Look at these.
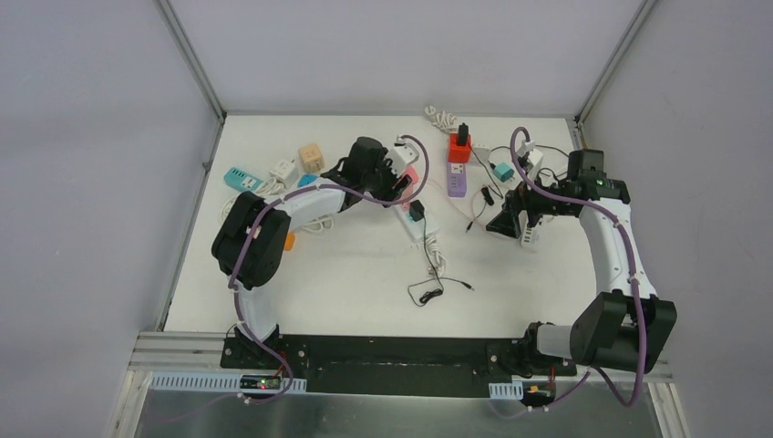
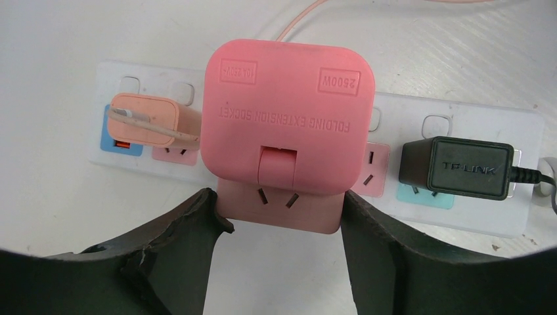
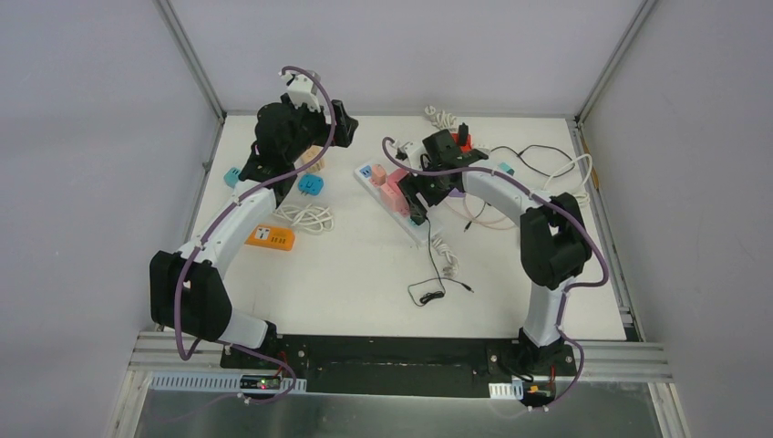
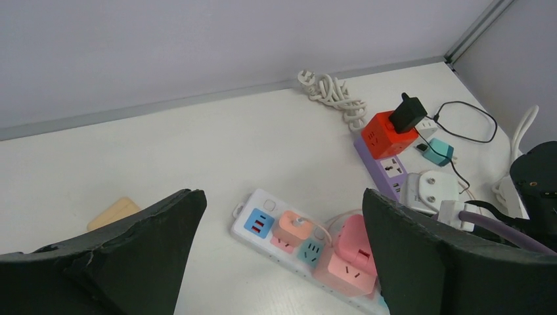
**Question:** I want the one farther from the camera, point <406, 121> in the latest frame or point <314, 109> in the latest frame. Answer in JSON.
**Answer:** {"estimate": "point <314, 109> in the latest frame"}

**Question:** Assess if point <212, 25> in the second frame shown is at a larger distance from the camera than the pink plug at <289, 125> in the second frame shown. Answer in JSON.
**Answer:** {"estimate": true}

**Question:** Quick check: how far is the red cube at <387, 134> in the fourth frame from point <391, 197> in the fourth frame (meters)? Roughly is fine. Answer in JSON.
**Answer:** {"estimate_m": 0.11}

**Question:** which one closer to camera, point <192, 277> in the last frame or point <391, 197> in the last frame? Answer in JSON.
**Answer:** {"estimate": "point <192, 277> in the last frame"}

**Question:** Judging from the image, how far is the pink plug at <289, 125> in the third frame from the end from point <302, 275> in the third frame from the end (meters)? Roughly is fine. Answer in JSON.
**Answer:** {"estimate_m": 0.15}

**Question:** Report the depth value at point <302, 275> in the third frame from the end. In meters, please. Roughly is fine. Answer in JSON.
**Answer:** {"estimate_m": 0.20}

